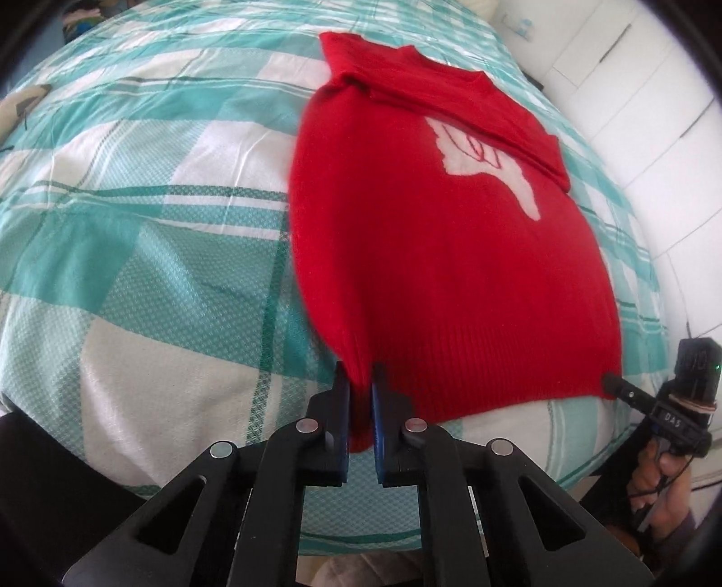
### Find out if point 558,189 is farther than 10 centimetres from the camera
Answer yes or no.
yes

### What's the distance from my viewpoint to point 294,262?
12.2 centimetres

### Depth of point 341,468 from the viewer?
6.4 centimetres

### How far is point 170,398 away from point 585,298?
28.8 centimetres

